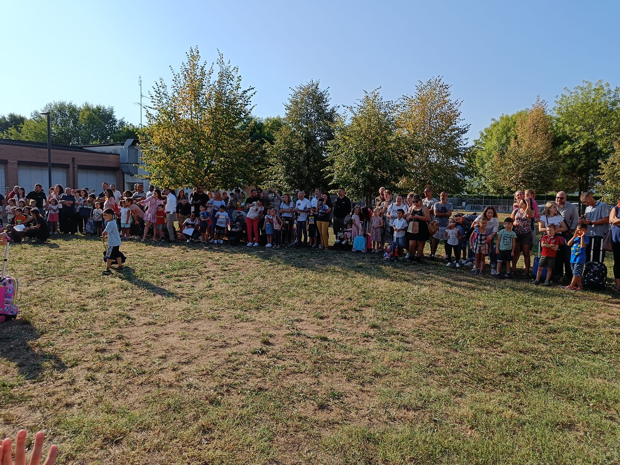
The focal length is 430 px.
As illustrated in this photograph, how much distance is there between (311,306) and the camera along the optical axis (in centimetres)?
723

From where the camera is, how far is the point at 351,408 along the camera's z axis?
13.0 feet

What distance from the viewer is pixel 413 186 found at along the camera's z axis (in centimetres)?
2541

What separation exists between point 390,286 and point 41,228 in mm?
11692

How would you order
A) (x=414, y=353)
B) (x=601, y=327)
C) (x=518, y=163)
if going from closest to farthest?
1. (x=414, y=353)
2. (x=601, y=327)
3. (x=518, y=163)

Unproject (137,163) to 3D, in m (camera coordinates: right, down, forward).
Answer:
(-13.59, -5.48, 33.62)

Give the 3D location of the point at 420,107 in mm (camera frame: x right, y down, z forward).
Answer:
(6904, -7813, 26688)

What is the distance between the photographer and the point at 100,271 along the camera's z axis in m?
9.67

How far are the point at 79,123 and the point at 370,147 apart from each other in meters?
68.9

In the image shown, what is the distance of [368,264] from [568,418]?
7.20m

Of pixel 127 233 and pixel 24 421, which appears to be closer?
pixel 24 421

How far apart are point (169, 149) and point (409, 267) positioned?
37.0ft

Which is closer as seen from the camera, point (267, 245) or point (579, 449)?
point (579, 449)

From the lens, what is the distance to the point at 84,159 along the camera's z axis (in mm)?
32844

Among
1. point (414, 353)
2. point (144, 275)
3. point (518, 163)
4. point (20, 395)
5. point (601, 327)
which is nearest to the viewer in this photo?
point (20, 395)

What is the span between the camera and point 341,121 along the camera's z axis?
2278 cm

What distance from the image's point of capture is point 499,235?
9.55 metres

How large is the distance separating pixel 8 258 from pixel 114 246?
333 cm

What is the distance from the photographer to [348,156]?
19.8 metres

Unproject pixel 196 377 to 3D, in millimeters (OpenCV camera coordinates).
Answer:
(-1198, 1541, 4520)

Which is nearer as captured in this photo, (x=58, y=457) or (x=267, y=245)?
(x=58, y=457)

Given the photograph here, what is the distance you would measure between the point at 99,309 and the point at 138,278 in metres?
2.20

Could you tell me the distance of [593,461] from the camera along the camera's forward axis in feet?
10.5
